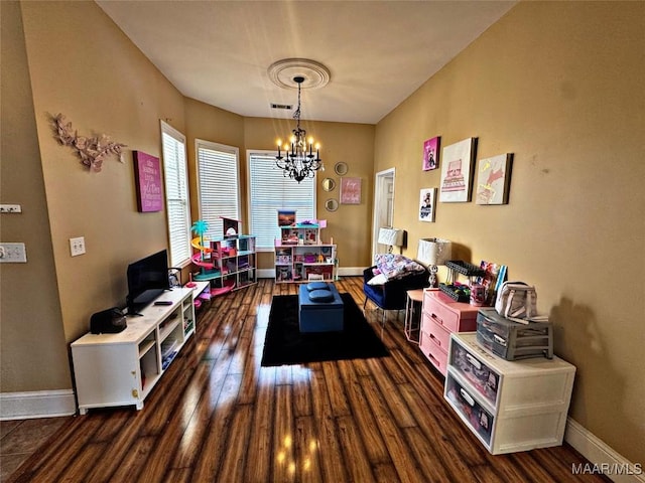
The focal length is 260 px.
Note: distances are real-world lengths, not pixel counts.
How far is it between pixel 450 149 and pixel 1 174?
358 cm

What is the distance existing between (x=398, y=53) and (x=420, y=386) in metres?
3.16

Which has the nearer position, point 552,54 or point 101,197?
point 552,54

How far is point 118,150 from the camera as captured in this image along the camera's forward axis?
2312mm

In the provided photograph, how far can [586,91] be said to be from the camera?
5.10 ft

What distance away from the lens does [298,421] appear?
1834mm

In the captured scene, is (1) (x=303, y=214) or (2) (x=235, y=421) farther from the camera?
(1) (x=303, y=214)

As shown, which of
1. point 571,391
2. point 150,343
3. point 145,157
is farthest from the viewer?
point 145,157

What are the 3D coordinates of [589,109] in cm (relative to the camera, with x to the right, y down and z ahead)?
(156, -78, 154)

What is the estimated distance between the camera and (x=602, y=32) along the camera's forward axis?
1.46m

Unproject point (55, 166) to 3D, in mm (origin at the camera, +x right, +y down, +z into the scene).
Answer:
(-1734, -488, 1713)

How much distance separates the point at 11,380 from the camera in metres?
1.79

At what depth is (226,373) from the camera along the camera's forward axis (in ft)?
7.63

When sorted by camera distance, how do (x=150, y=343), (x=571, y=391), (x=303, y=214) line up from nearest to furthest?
(x=571, y=391) < (x=150, y=343) < (x=303, y=214)

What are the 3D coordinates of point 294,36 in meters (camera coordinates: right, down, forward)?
(-0.25, -1.88, 2.41)

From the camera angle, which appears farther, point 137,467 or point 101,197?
point 101,197

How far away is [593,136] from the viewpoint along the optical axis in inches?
60.1

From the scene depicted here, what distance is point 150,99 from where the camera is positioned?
2.93 m

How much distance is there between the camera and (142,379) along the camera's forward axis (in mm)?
2092

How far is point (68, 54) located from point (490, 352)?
3.49m

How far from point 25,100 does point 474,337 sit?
3.31m

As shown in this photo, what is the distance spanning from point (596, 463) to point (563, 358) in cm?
55

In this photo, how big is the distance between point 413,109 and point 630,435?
11.9 feet
